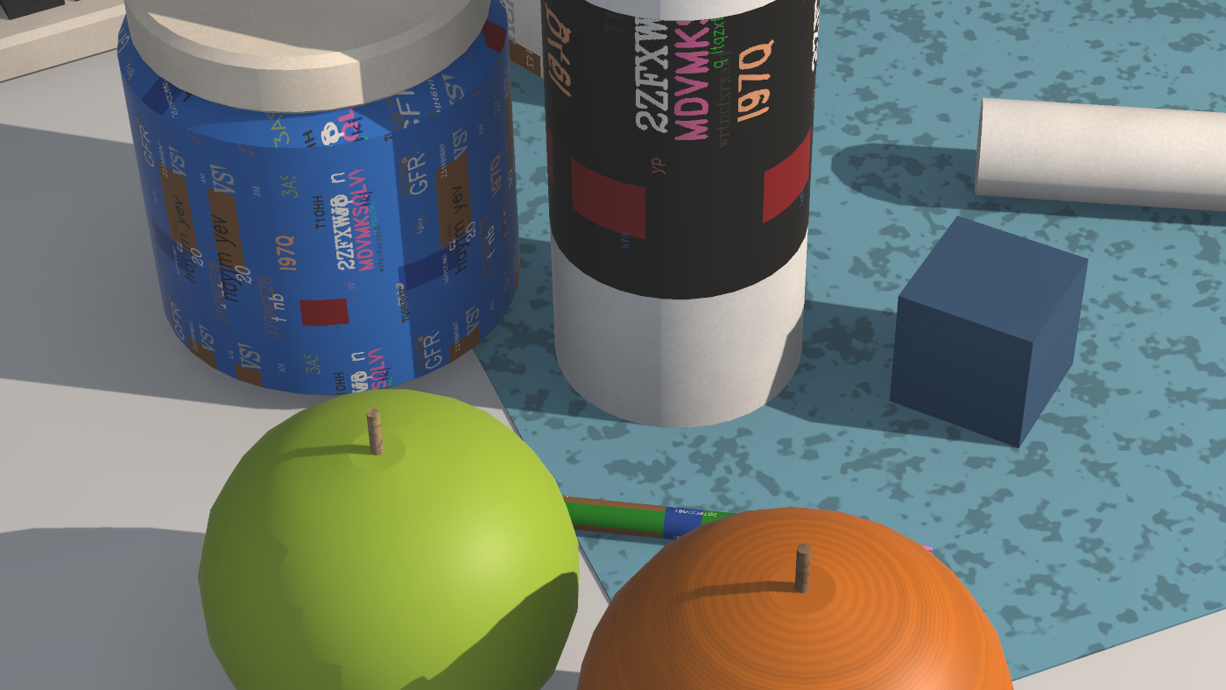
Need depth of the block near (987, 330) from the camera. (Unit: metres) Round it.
roughly 0.56 meters
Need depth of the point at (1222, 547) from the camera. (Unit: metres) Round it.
roughly 0.55 meters
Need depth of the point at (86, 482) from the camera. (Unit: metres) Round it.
roughly 0.57 meters
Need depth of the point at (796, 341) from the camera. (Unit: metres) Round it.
roughly 0.59 meters
